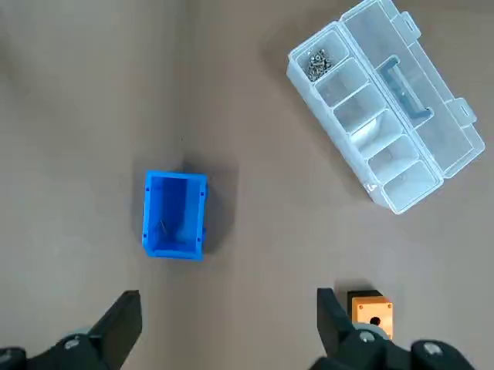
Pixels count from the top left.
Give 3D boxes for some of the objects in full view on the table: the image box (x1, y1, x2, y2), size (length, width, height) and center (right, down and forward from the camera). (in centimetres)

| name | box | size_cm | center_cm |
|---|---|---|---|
| blue plastic bin | [142, 171, 207, 261] | [17.3, 11.4, 7.5] | [-13.8, 6.2, 60.1] |

